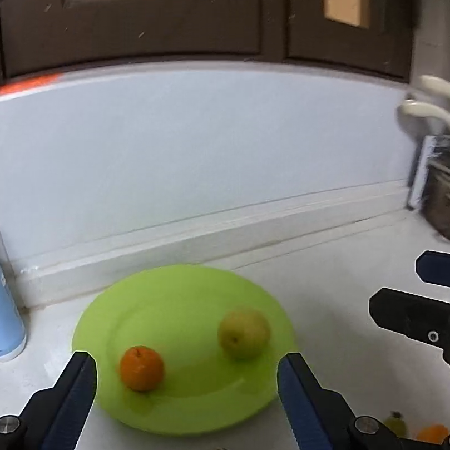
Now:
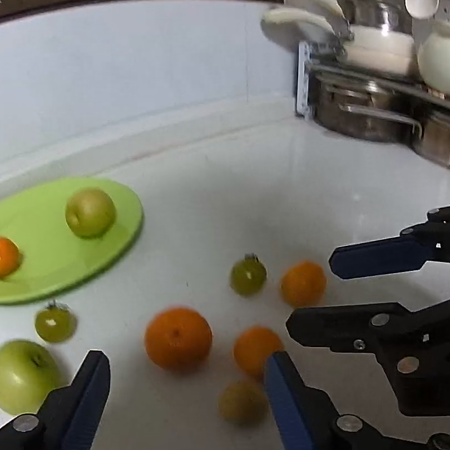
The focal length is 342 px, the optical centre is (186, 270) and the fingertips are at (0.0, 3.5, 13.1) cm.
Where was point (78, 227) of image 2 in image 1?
[233, 350]
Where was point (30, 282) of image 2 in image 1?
[184, 410]
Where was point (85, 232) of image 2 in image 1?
[239, 355]
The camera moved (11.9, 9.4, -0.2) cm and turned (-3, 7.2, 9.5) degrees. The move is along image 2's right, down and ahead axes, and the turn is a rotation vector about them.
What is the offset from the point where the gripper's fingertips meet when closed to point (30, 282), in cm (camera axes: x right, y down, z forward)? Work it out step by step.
Same point in image 1: (184, 410)
Lens distortion: too large to triangulate
Depth ≈ 28.4 cm
Right of the camera ≈ -13.9 cm
Down from the camera ≈ 1.1 cm
From the fingertips = (right, down, depth) - fingertips = (-13.9, 1.1, 28.4) - (0.0, 3.5, 13.1) = (-13.9, -2.4, 15.3) cm
Would the fingertips close on that exact spot? no
